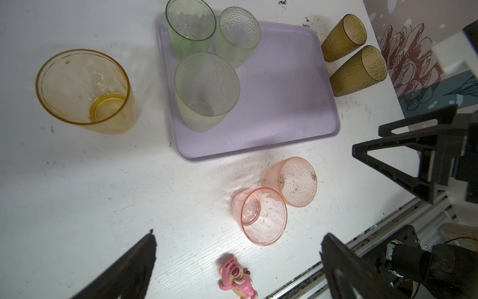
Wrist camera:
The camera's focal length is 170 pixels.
In a sideways sweep starting at the far right edge of the camera view, does the gripper line up with the amber tumbler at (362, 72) after or before its current spot?
(A) before
(B) after
=> (A)
Coming at the amber tumbler from the side opposite the gripper: is that from the left or right in the image?
(A) left
(B) right
=> (B)
